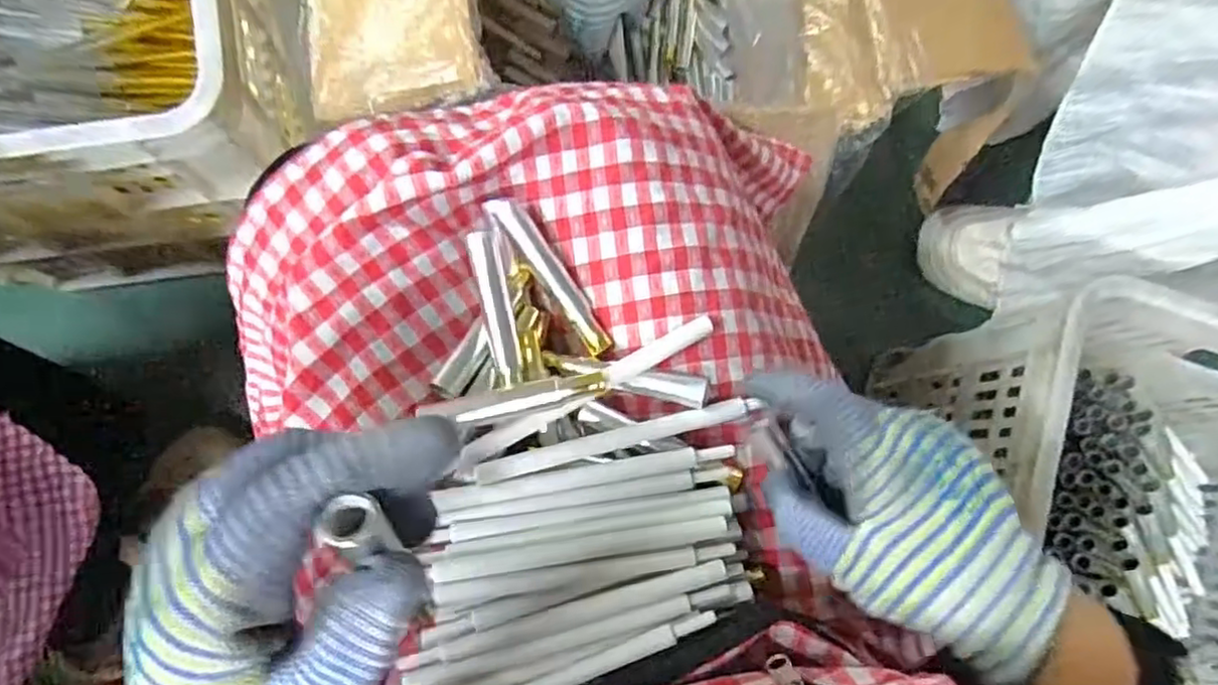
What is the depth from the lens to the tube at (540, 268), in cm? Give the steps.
Edges: (495, 200), (608, 352)
Physical size across the view ≈ 9.4 cm
Size in pixels = √((608 − 495)² + (352 − 200)²) = 189 px
Focal length ≈ 680 px
Depth = focal length × physical size / size in pixels = 680 × 9.4 / 189 = 33.8 cm
